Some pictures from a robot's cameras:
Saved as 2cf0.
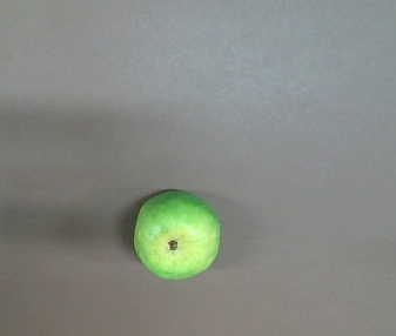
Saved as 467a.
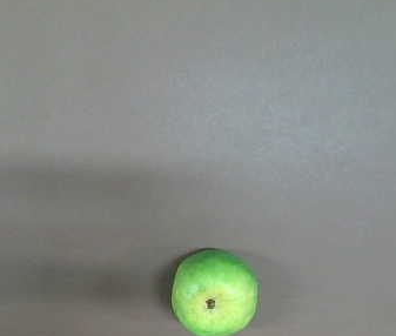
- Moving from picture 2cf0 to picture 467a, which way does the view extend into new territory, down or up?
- up
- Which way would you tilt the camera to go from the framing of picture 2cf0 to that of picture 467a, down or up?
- up
